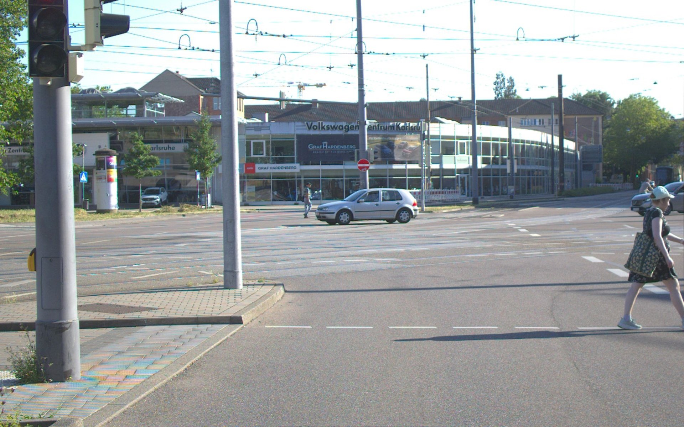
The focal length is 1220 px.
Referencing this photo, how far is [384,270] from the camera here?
855 inches

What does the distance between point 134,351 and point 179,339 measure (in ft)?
2.87

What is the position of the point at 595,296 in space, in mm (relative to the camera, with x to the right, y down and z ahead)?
(3692, 1262, 17638)

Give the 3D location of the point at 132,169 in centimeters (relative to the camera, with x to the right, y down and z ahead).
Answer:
(-1280, -246, 7546)

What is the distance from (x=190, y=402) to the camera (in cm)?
869

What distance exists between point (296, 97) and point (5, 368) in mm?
49378

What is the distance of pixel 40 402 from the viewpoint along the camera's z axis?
853cm

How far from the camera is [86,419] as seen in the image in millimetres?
7988

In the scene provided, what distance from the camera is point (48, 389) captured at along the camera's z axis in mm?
9206

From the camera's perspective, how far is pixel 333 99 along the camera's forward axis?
192 ft

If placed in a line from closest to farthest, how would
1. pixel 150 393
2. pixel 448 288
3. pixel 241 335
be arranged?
pixel 150 393
pixel 241 335
pixel 448 288

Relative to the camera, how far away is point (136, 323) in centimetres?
1328

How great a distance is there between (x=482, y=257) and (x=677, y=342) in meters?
12.5

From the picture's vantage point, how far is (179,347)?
37.8ft

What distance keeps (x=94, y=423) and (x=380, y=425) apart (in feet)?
6.04

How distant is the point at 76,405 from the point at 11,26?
74774mm

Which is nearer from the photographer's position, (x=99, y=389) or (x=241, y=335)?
(x=99, y=389)

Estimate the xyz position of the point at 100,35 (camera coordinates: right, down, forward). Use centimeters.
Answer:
(-183, -133, 936)

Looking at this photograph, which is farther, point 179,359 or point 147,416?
point 179,359

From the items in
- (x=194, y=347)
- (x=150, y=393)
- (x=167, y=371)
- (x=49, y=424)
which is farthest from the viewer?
(x=194, y=347)

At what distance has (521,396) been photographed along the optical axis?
29.8 ft

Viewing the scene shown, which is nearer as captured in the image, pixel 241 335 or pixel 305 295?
pixel 241 335

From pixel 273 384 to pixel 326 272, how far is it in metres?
11.8
